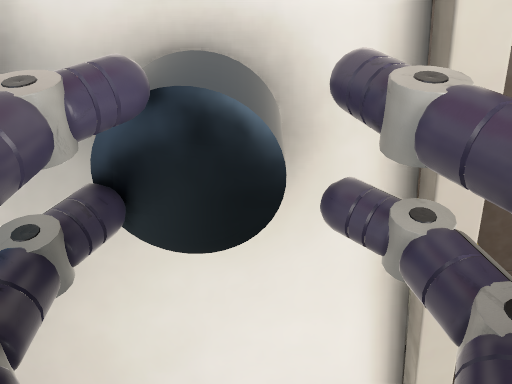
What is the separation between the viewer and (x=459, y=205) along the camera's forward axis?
279 millimetres

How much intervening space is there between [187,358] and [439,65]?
30.4cm

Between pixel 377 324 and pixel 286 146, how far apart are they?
179mm

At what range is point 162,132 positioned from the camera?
0.659 ft

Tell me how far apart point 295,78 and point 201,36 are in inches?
2.25

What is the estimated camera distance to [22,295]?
0.517 feet

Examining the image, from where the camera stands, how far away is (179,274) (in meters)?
0.350

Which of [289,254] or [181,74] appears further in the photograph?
[289,254]

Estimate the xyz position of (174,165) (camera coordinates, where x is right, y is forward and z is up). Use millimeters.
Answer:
(-36, 210, 12)

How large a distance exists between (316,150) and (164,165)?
0.379ft

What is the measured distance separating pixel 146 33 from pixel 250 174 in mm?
106

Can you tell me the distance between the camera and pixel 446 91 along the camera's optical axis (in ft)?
0.455

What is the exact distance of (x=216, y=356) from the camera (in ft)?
1.318

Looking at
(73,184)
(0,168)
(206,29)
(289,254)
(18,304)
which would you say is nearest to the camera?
(0,168)

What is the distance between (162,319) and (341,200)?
0.751ft

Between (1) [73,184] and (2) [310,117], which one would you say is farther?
(1) [73,184]

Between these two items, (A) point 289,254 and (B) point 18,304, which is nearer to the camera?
(B) point 18,304

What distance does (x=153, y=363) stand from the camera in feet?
1.336

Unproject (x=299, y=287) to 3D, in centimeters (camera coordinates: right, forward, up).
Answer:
(3.3, 35.7, -7.3)

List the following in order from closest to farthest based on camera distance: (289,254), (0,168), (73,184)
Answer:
(0,168), (73,184), (289,254)

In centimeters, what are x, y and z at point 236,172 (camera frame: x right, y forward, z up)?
(-0.9, 21.1, 0.9)

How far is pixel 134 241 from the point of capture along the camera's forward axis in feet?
1.094

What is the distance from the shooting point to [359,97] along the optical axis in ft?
0.542
